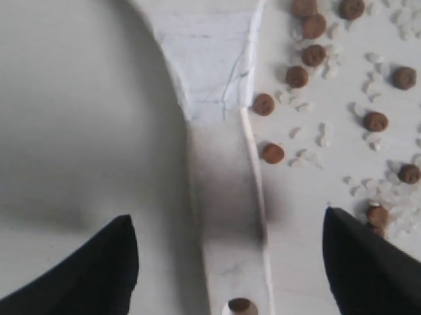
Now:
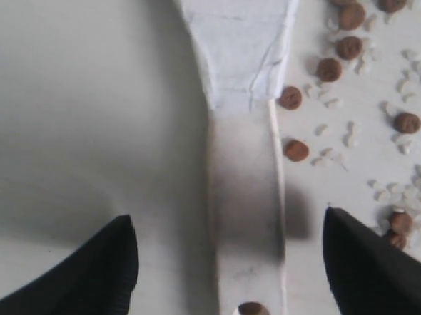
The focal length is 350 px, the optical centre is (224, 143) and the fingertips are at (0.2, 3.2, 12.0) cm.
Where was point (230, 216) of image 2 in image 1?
[213, 217]
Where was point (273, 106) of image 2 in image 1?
[246, 114]
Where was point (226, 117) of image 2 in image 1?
[202, 126]
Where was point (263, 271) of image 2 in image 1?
[248, 268]
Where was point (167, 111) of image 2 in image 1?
[148, 122]
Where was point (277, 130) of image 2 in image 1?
[251, 136]
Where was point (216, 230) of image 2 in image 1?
[201, 231]
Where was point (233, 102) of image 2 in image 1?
[208, 112]
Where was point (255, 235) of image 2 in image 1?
[237, 234]
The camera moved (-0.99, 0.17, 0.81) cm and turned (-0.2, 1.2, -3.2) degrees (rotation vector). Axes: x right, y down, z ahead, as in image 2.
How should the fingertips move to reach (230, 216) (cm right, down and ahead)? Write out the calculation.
Same point in image 1: (213, 217)
Lens distortion: small
Without the rotation = (213, 217) rotated by (0.2, -1.2, 3.2) degrees = (202, 215)
Disparity in x = 202 − 230 = -28 px
Pixels from centre = 202 − 224 = -22 px
Depth = (focal length × move right − pixels from centre × move ahead) / disparity = (350 × (-0.99) − (-22) × 0.81) / (-28) = (-346.5 − (-17.82)) / (-28) = -328.68 / (-28) = 11.7 cm
Right of the camera = (x − centre x) × depth / focal length = (230 − 224) × 11.7 / 350 = 0.2 cm
Down from the camera = (y − centre y) × depth / focal length = (216 − 143) × 11.7 / 350 = 2.4 cm
Offset = (right, down, depth) − fingertips = (0.2, 2.4, 11.7) − (0.2, 3.2, 12.0) = (0.0, -0.8, -0.3) cm
Between the fingers? yes
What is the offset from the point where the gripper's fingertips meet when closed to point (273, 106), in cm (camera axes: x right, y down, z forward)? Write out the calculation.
Same point in image 1: (246, 114)
Lens distortion: small
Without the rotation = (246, 114) rotated by (0.2, -1.2, 3.2) degrees = (240, 114)
Disparity in x = 240 − 273 = -33 px
Pixels from centre = 240 − 224 = 16 px
Depth = (focal length × move right − pixels from centre × move ahead) / disparity = (350 × (-0.99) − 16 × 0.81) / (-33) = (-346.5 − 12.96) / (-33) = -359.46 / (-33) = 10.9 cm
Right of the camera = (x − centre x) × depth / focal length = (273 − 224) × 10.9 / 350 = 1.5 cm
Down from the camera = (y − centre y) × depth / focal length = (106 − 143) × 10.9 / 350 = -1.2 cm
Offset = (right, down, depth) − fingertips = (1.5, -1.2, 10.9) − (0.2, 3.2, 12.0) = (1.3, -4.4, -1.1) cm
Between the fingers? no
